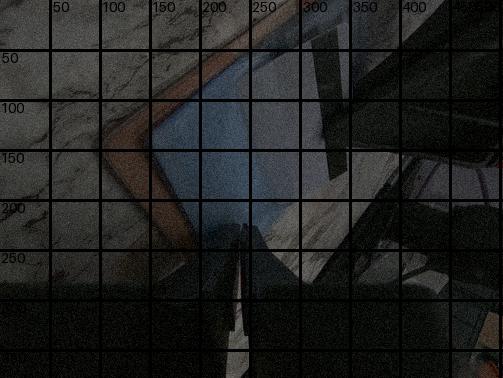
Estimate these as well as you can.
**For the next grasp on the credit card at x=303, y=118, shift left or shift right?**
I'm going with right.

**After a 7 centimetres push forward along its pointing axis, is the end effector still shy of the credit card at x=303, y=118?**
no

